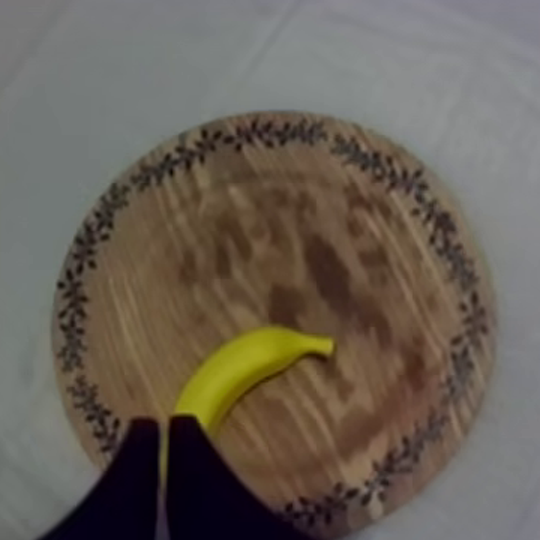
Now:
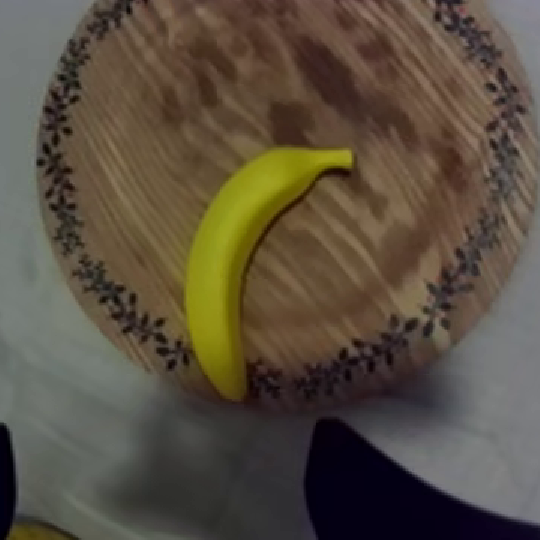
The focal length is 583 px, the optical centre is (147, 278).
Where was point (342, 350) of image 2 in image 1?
[289, 504]
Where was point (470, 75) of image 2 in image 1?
[447, 294]
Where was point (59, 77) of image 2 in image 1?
[95, 213]
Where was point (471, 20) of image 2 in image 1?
[460, 247]
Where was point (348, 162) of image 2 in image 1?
[328, 350]
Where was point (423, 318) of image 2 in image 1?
[363, 490]
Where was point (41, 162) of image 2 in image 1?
[61, 284]
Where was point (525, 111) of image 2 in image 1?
[487, 332]
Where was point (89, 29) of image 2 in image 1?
[132, 179]
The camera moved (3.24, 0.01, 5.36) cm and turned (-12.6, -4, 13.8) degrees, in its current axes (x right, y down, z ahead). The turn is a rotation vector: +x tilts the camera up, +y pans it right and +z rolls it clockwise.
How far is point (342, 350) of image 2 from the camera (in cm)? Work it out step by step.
Same point in image 1: (289, 504)
Lens distortion: too large to triangulate
Estimated depth ≈ 34.1 cm
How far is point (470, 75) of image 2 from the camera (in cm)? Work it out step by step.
Same point in image 1: (447, 294)
Lens distortion: too large to triangulate
Estimated depth ≈ 29.8 cm
